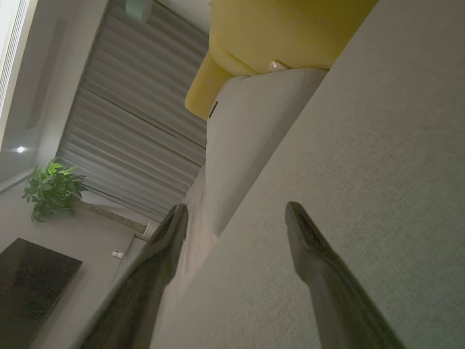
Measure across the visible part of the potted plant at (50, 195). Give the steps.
Physical size ≈ 77.1 cm
Edges: (39, 221), (65, 166)
Size in pixels = √((65 − 39)² + (221 − 166)²) = 61 px
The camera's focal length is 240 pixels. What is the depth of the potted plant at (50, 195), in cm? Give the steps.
Depth = focal length × physical size / size in pixels = 240 × 77.1 / 61 = 303.3 cm
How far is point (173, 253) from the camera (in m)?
0.087
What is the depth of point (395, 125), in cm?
21.3
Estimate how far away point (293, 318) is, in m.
0.215
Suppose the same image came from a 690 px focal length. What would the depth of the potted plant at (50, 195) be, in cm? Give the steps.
Depth = focal length × physical size / size in pixels = 690 × 77.1 / 61 = 872.1 cm
